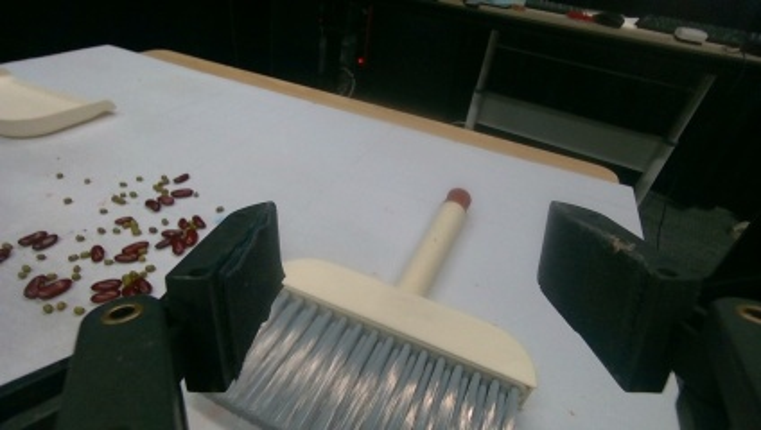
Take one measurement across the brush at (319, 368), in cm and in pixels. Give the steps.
Physical size ≈ 13.3 cm
Edges: (222, 405), (463, 315)
Apparent size = √((463 − 222)² + (405 − 315)²) = 257 px
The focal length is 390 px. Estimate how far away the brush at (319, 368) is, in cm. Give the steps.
Distance = focal length × physical size ÷ apparent size = 390 × 13.3 ÷ 257 = 20.2 cm
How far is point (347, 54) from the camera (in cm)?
202.4
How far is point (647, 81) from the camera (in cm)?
148.0
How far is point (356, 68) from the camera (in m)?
2.094
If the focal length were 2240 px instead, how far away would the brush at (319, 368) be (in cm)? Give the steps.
Distance = focal length × physical size ÷ apparent size = 2240 × 13.3 ÷ 257 = 115.9 cm
